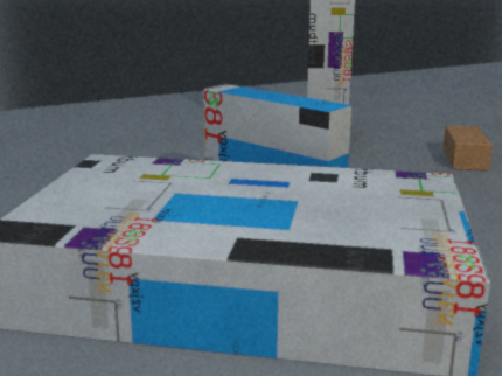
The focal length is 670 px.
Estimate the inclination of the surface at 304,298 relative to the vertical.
0 degrees

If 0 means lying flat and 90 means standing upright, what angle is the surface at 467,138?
1 degree

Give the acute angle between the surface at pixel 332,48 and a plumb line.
0 degrees

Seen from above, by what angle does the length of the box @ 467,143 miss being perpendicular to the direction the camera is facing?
83 degrees

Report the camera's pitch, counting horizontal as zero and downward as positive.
19 degrees

